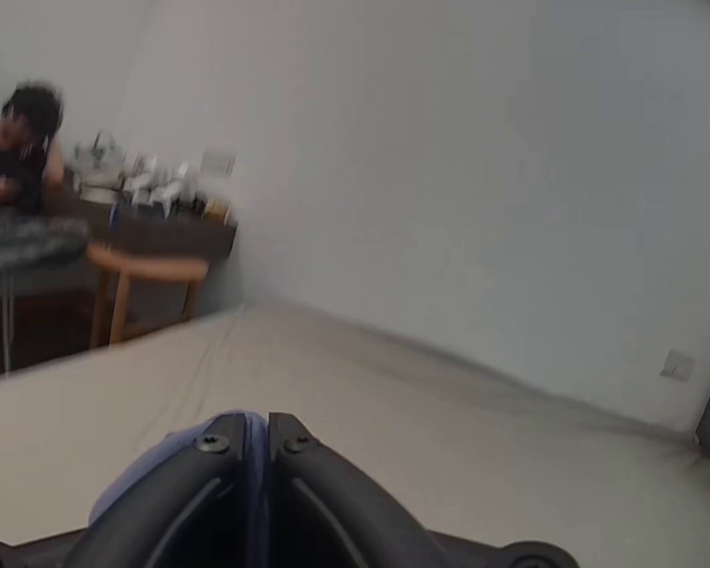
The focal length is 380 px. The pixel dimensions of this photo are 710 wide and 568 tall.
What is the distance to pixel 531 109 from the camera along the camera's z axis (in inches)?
50.49

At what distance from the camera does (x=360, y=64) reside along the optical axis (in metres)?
1.400

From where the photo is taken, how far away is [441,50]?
1323 mm

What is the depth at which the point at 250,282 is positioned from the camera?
161.7cm

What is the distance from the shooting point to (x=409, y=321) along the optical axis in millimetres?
1478

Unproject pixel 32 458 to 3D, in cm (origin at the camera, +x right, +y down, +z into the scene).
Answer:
(-41.9, 25.9, 35.6)

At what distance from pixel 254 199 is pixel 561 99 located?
4.389ft

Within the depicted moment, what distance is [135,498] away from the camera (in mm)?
62

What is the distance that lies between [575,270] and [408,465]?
40.14 inches

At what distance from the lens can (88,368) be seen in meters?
0.615

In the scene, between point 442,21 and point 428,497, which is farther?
point 442,21

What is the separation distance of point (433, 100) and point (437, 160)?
0.237m

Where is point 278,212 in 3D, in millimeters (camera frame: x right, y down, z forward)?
(-314, -300, 1552)

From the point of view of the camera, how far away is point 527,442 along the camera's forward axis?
93.2 cm

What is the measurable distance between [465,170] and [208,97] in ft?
3.982

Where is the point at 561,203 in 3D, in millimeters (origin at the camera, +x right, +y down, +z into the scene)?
(786, -274, 1302)

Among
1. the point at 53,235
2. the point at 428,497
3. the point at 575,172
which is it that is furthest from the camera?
the point at 575,172

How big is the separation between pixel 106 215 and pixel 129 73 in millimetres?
1199

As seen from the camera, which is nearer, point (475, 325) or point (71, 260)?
point (71, 260)

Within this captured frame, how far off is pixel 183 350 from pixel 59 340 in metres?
1.137

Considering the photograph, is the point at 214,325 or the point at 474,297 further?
the point at 474,297

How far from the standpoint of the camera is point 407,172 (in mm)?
1419

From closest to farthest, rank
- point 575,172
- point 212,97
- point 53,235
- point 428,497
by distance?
point 428,497 → point 53,235 → point 575,172 → point 212,97
